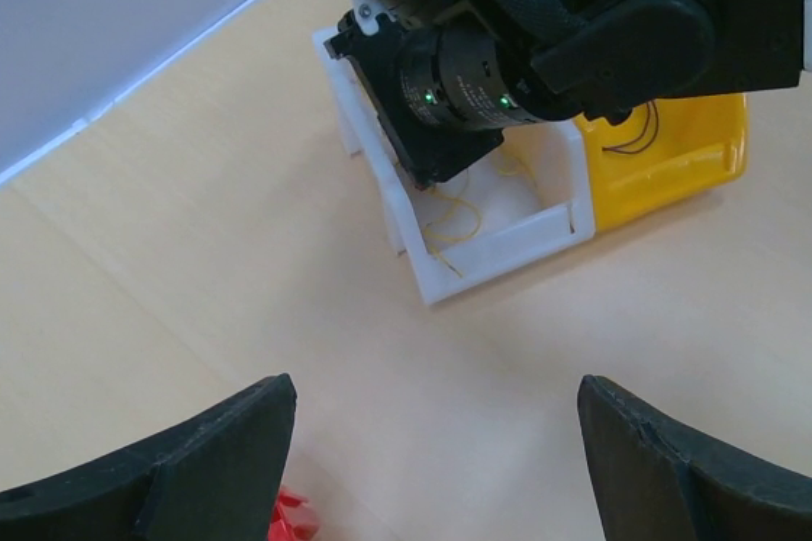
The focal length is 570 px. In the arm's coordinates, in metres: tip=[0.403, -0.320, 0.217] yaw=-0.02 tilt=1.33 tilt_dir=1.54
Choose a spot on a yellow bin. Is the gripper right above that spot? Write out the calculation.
Yellow bin: at (696, 153)
Going straight down, the gripper lands at: (445, 497)
Gap right in the picture: about 0.165 m
Gap up in the picture: about 0.208 m
Picture right, in the arm's axes = (cos(yaw), sin(yaw)) = (cos(-0.02), sin(-0.02)) = (1.000, -0.020)
Picture up, in the arm's axes = (-sin(yaw), cos(yaw)) = (0.020, 1.000)
Move = gap right * picture right + gap up * picture up = 0.165 * (1.000, -0.020) + 0.208 * (0.020, 1.000) = (0.169, 0.205) m
Goal = tip + move = (0.403, -0.320) + (0.169, 0.205) = (0.572, -0.115) m
Distance to move = sqrt(0.169^2 + 0.205^2) = 0.266 m
Lined up (within 0.02 m)? 0.266 >= 0.02, so no
